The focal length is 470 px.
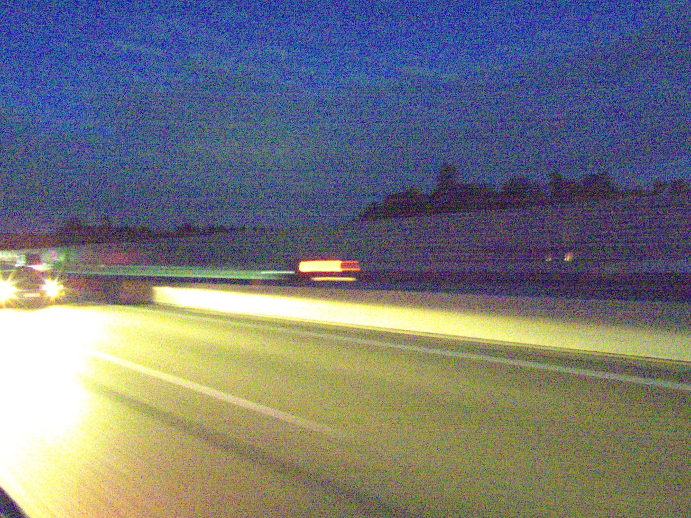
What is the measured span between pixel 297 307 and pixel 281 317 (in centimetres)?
61

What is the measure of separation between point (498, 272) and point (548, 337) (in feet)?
72.2

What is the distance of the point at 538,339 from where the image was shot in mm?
7552

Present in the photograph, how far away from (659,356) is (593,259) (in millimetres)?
20581

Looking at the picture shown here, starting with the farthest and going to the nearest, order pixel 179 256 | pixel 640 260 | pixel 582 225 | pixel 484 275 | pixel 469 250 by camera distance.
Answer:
1. pixel 179 256
2. pixel 469 250
3. pixel 484 275
4. pixel 582 225
5. pixel 640 260

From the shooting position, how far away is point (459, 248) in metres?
30.7

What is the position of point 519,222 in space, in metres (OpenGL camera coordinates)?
(10.39, 2.09, -27.79)

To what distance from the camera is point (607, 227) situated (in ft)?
79.8

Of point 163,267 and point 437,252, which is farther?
point 163,267

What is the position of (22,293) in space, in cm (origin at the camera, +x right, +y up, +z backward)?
(-1379, -141, -2097)

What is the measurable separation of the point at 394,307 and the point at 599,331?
13.2 feet

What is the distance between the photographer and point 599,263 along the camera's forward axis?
24477 mm

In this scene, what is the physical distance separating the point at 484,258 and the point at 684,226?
10710 mm

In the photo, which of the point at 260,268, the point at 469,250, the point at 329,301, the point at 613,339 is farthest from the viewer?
the point at 260,268

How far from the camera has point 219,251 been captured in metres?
52.1

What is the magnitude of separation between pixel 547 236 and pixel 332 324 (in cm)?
1986

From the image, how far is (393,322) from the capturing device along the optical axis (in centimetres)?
980

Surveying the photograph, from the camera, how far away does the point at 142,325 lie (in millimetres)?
11911

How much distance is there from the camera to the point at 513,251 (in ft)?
92.2

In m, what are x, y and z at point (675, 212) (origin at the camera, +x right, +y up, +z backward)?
(15.98, 2.18, -22.16)

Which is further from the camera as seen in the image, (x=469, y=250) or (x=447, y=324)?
(x=469, y=250)

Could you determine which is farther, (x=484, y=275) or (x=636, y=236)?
(x=484, y=275)

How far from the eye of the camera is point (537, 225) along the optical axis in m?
27.0
